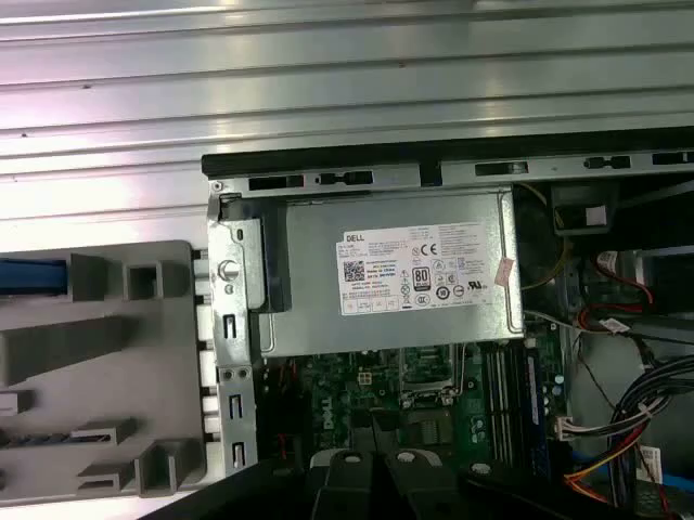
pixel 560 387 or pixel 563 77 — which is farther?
pixel 563 77

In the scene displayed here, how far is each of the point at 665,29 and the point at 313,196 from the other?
1.328ft

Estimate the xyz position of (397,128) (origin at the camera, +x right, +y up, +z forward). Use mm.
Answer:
(48, 123, 386)

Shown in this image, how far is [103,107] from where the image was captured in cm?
38.0

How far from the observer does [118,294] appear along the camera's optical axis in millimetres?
366

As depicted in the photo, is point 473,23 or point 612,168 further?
point 473,23

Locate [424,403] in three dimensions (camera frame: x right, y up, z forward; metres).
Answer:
(0.066, -0.115, 0.356)

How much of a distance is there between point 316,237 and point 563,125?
0.972ft

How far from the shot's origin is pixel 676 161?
8.63 inches

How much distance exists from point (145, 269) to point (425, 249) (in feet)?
0.76

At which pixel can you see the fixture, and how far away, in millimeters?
(99, 369), 363 millimeters

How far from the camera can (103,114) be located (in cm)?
38.0

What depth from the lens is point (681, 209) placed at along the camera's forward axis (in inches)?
9.89

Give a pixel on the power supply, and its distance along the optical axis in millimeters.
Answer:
[401,272], 220 millimeters

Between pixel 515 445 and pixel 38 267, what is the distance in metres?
0.39

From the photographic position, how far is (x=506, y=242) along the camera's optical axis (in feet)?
0.73

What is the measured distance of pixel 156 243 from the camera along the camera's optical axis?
0.37 m

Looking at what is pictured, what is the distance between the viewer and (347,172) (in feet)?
0.69
